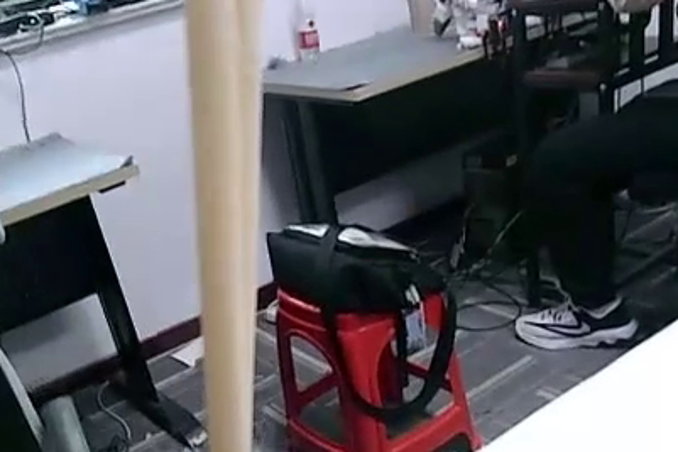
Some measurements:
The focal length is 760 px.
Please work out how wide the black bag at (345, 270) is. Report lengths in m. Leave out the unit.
0.250
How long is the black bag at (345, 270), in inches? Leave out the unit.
15.8
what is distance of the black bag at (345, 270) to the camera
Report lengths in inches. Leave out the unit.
54.5
